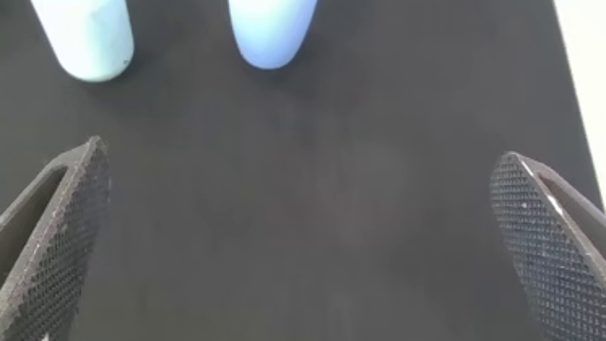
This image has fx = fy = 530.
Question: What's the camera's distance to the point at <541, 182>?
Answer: It's roughly 11.3 centimeters from the lens.

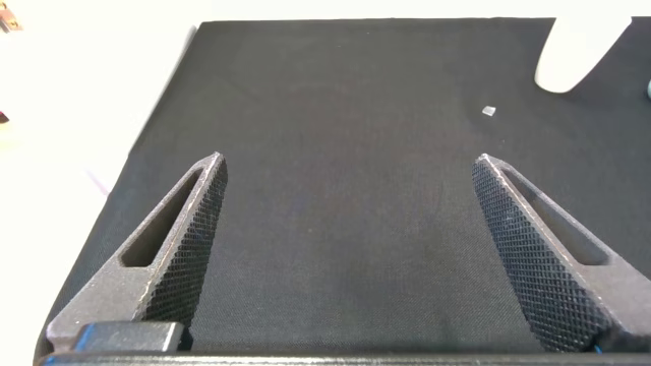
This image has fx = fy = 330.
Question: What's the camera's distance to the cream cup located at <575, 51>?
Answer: It's roughly 42.8 centimeters from the lens.

